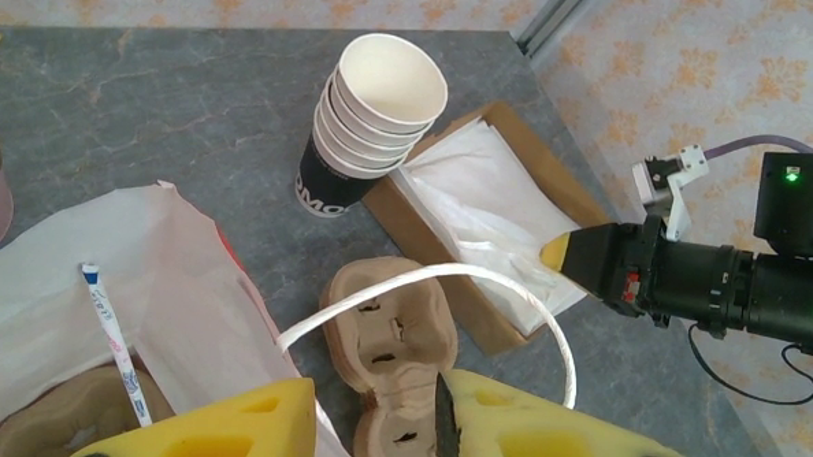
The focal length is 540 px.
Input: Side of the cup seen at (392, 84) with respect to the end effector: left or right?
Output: Right, that's it.
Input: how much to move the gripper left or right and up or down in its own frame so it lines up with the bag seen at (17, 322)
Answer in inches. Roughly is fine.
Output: The gripper should go 5 inches to the left and 2 inches down.
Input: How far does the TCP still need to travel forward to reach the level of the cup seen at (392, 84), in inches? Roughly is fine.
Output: Close to 15 inches.
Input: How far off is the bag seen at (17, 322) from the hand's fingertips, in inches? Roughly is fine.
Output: It's 7 inches.
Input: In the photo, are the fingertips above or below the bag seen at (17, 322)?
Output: The fingertips appear below the bag seen at (17, 322) in the photo.
